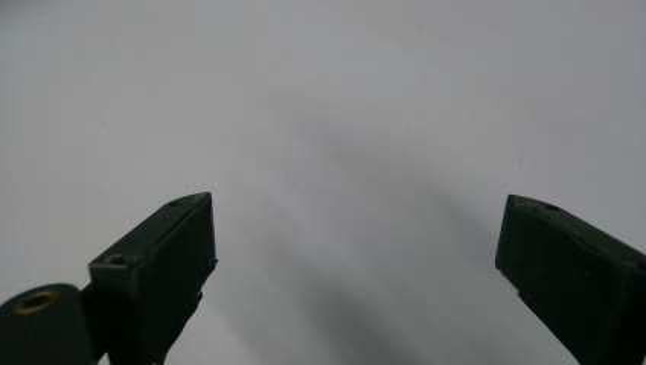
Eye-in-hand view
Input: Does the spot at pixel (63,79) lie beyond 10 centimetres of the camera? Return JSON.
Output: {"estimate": true}
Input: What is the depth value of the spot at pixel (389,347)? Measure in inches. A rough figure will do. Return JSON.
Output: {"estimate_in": 5}
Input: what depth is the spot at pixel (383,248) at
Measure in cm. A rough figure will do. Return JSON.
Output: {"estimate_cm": 15}
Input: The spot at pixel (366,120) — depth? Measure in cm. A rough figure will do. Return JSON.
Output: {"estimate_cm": 18}
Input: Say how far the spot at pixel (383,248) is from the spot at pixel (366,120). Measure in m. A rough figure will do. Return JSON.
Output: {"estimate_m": 0.07}
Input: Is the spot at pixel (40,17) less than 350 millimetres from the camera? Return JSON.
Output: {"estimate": true}
